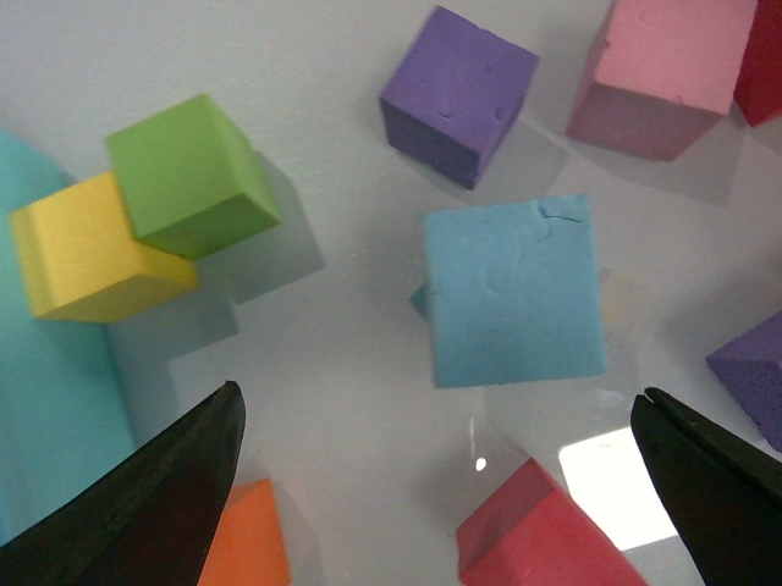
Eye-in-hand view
(1) width of the light-blue block at (515, 293) (inches)? Use a full sentence.
Solution: The light-blue block at (515, 293) is approximately 2.3 in in width.
(2) Is the light-blue block at (515, 293) farther from the camera than the purple block at (452, 100), or is it the other way around? Use a full sentence.
Solution: Of the light-blue block at (515, 293) and the purple block at (452, 100), the one sitting further away is the purple block.
